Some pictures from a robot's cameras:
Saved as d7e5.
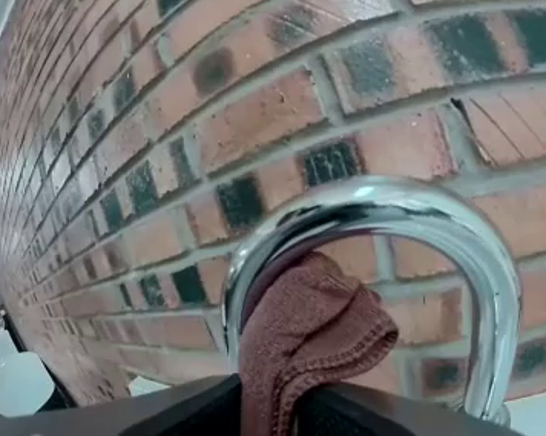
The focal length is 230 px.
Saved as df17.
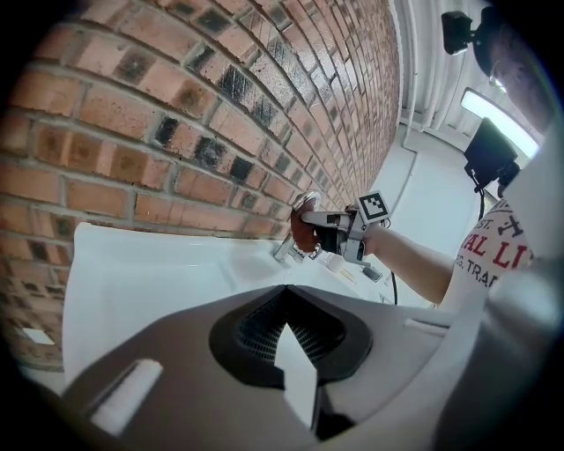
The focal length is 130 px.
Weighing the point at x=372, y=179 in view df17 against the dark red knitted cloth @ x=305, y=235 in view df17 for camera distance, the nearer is the dark red knitted cloth @ x=305, y=235 in view df17.
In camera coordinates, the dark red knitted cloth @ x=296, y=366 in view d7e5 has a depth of 77 millimeters.
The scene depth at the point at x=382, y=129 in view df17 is 776 millimeters.
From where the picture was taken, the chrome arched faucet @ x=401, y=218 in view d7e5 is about 75 millimeters away.
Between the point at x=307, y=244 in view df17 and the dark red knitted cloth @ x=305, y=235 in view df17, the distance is 21 millimeters.
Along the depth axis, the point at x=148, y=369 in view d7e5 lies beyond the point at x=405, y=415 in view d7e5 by 281 millimeters.
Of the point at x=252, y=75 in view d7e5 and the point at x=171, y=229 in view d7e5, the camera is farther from the point at x=171, y=229 in view d7e5.
